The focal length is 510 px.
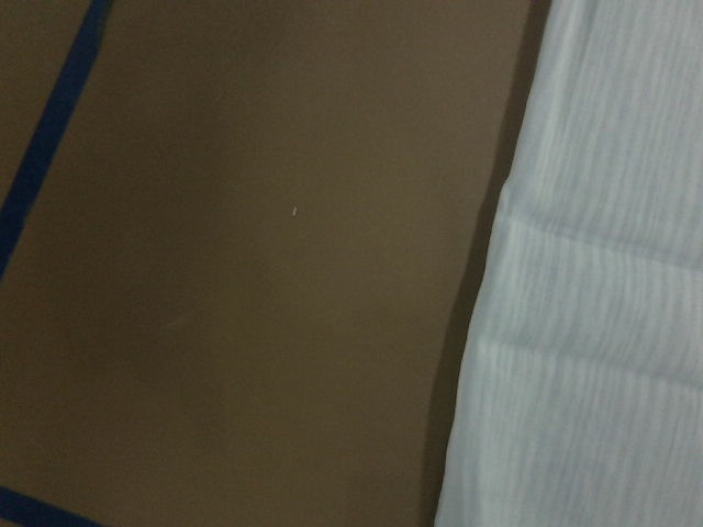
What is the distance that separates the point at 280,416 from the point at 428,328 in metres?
0.06

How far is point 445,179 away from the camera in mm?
182

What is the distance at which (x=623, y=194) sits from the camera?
0.596ft

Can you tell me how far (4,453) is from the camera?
172mm

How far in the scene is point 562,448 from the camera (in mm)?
173

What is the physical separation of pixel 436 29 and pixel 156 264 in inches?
5.17

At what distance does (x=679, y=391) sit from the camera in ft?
0.58

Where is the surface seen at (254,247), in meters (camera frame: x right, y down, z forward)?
(-0.034, -0.007, 0.179)

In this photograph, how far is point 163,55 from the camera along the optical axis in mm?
184

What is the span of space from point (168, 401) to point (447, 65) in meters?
0.15

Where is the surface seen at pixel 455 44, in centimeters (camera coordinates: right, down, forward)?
(3.8, -8.1, 18.6)

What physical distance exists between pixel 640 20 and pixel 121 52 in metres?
0.19

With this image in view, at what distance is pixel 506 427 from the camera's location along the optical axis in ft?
0.56

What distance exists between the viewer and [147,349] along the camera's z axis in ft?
0.58

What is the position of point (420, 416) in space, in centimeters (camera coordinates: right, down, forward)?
(2.3, 5.2, 17.6)

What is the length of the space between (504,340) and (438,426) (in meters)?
0.04

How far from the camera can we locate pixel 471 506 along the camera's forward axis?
16.8 cm
